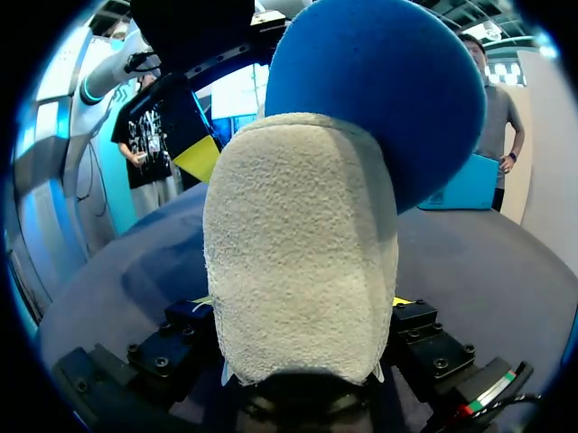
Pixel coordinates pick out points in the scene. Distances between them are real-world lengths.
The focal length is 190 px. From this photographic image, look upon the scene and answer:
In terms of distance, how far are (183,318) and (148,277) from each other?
171 millimetres

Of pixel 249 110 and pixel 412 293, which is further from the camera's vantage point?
pixel 249 110

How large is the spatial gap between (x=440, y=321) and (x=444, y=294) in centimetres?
3.8

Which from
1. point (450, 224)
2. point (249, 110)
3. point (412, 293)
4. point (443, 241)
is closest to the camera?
point (412, 293)

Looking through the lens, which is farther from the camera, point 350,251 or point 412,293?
point 412,293

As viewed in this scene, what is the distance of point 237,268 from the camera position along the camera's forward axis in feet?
0.19

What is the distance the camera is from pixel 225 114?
1506mm

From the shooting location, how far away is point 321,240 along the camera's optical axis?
54mm

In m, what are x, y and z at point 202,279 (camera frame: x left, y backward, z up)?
(0.106, -0.177, -0.061)

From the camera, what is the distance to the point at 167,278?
0.561ft

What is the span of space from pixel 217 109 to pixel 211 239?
6.405 ft

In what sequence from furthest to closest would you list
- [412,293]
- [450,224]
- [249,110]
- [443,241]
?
[249,110] > [450,224] > [443,241] > [412,293]

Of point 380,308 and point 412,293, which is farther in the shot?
point 412,293

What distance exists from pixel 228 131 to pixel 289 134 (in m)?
2.13

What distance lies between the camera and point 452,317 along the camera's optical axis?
11.2 centimetres

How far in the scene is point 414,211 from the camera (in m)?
0.34

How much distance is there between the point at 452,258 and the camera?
0.19 meters

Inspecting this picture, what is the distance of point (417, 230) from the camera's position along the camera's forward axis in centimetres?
26.4

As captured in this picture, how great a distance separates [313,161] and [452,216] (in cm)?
40.1

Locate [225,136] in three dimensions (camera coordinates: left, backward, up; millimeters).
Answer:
(845, -1824, 938)

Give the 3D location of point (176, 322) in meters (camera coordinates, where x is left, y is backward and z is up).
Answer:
(0.056, -0.062, -0.045)

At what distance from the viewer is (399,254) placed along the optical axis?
210 mm
